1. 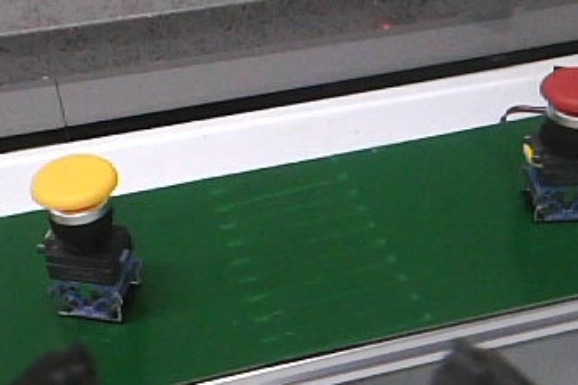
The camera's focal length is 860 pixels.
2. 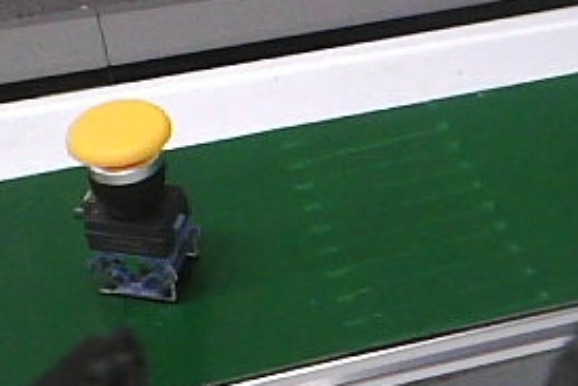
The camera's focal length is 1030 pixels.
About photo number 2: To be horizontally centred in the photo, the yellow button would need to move right.
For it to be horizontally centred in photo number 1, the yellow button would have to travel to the right.
